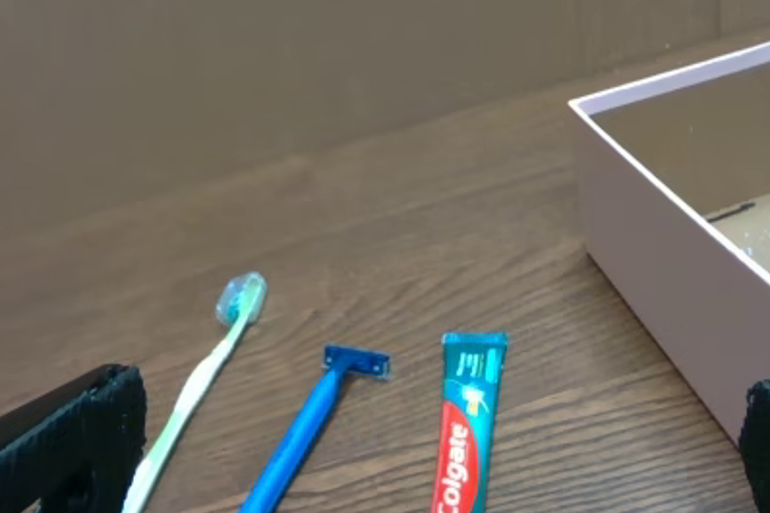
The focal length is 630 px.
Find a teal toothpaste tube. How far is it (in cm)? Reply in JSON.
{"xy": [474, 351], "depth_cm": 33.2}
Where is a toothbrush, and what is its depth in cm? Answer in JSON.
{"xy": [238, 304], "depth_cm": 41.0}
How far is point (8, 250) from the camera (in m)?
0.58
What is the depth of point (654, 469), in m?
0.26
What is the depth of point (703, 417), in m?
0.28
